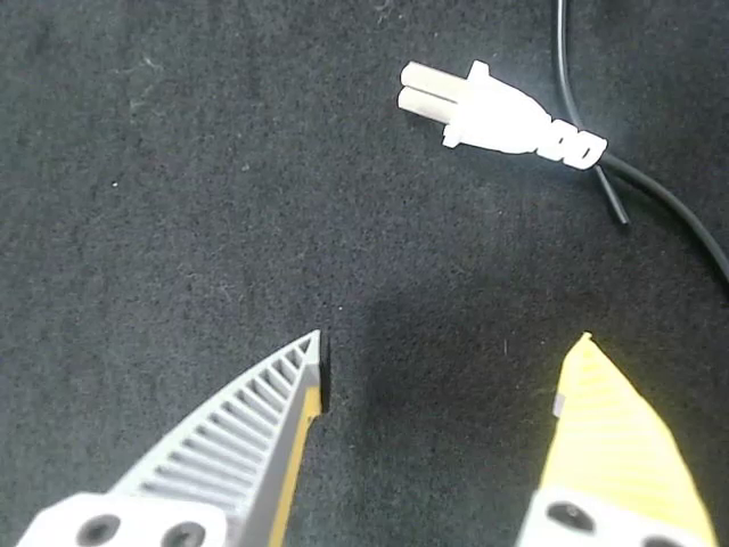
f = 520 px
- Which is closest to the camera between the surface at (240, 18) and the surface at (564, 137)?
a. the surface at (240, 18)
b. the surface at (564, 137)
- b. the surface at (564, 137)
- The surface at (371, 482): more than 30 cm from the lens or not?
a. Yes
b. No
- b. No
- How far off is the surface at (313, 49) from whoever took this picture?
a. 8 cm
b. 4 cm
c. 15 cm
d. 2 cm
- c. 15 cm
